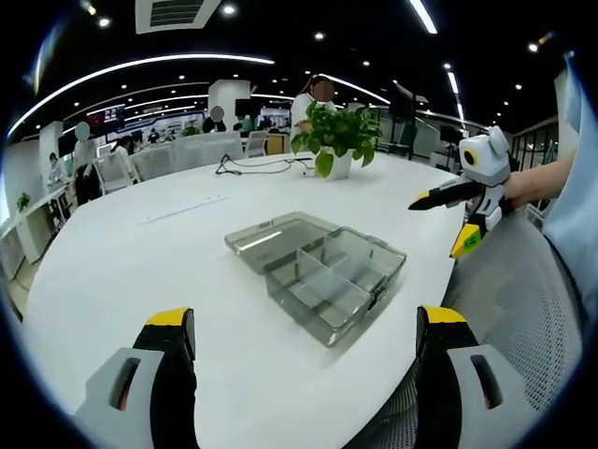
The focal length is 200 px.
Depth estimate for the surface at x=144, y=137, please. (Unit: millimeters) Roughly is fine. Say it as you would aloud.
four thousand two hundred sixty-three millimetres

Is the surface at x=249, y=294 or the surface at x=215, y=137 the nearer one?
the surface at x=249, y=294

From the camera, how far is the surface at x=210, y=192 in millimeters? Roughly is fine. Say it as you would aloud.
five hundred ninety-four millimetres

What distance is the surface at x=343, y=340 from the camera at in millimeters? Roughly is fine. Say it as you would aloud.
one hundred eighty-four millimetres

